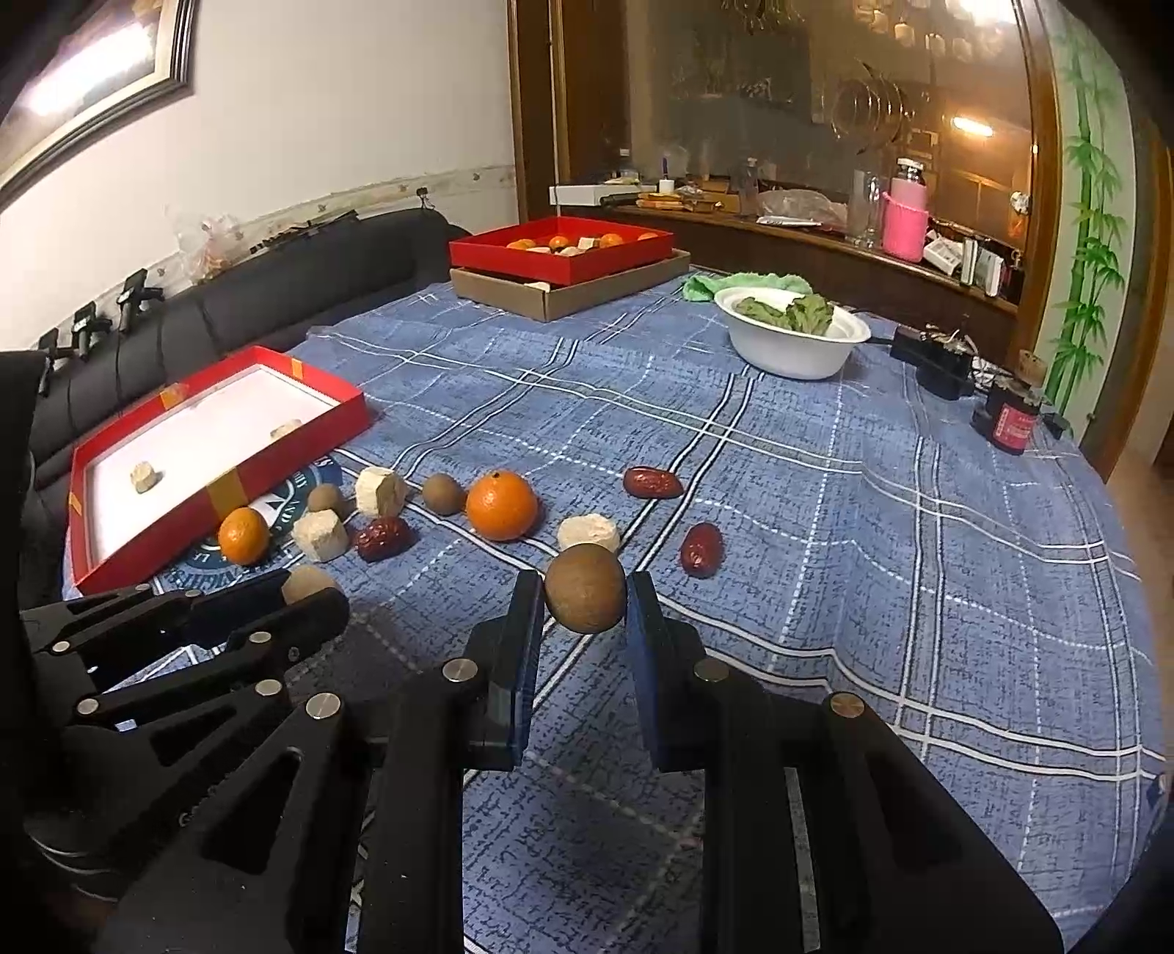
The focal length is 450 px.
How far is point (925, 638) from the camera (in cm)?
15.5
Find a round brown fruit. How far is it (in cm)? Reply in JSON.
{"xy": [585, 588], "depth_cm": 11.1}
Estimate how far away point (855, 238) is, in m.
0.65
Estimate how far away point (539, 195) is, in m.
1.34
